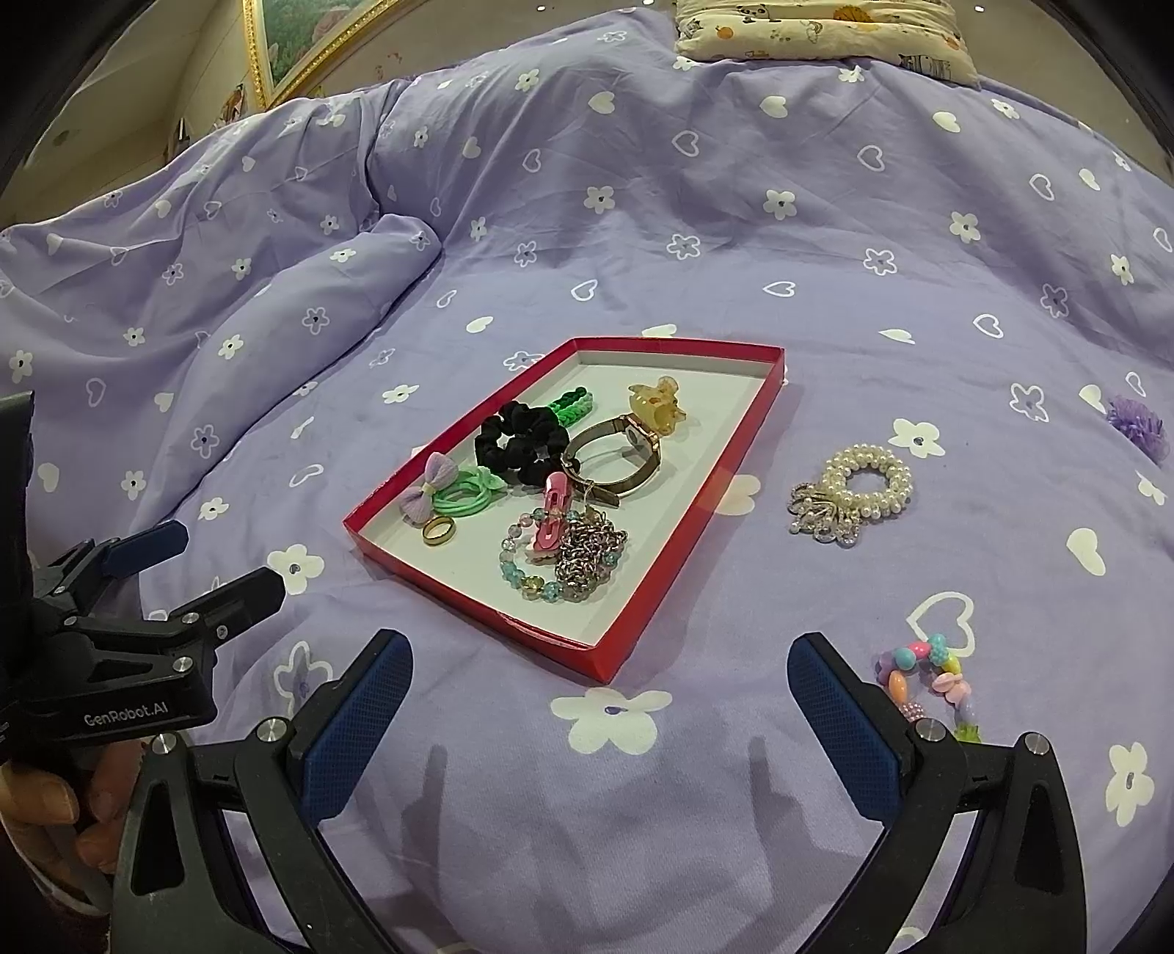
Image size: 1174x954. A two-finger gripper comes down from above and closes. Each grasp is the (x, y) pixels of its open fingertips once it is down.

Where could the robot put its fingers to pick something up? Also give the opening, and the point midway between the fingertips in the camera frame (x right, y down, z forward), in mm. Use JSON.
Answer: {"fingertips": [[823, 444], [916, 532]], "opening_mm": 89, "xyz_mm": [157, -11, 228]}

